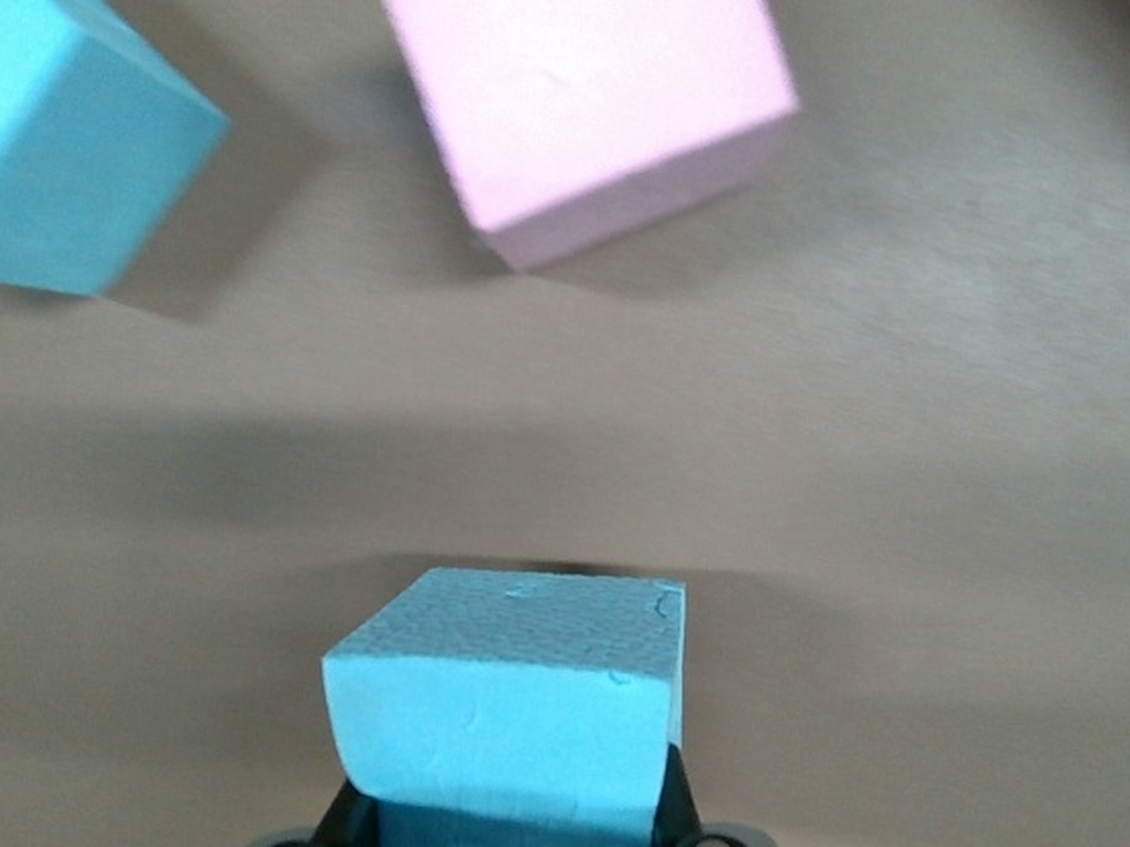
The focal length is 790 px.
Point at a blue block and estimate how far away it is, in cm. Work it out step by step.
Pixel: (507, 703)
Endpoints: (349, 773), (662, 773)
Size in pixels = 662 − 349 = 313 px
True size ≈ 5.2 cm
Depth = focal length × true size / size in pixels = 790 × 5.2 / 313 = 13.1 cm
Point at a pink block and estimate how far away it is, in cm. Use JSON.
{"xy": [589, 117], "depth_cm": 14.3}
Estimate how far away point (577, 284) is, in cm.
20.7
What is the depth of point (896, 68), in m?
0.192
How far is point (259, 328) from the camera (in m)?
0.216
